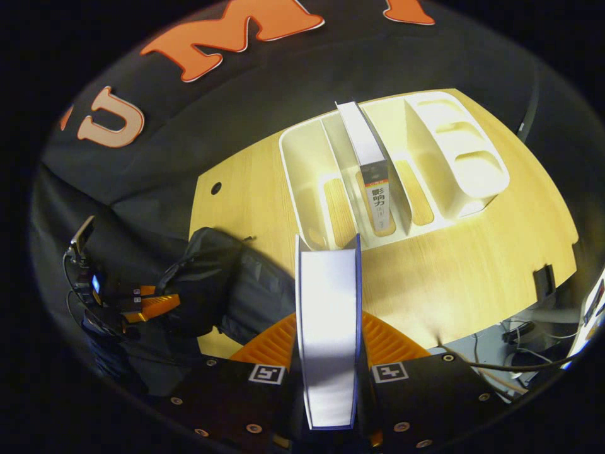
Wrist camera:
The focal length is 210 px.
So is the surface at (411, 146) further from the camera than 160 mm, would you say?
yes

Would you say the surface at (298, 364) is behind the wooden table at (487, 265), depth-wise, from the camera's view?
no

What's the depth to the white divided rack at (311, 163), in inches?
about 16.9 in

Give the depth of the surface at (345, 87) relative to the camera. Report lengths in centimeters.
about 46.2 cm

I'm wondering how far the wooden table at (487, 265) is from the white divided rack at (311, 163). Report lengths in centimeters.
about 44.1 cm

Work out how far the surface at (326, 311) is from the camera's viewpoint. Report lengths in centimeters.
about 10.2 cm

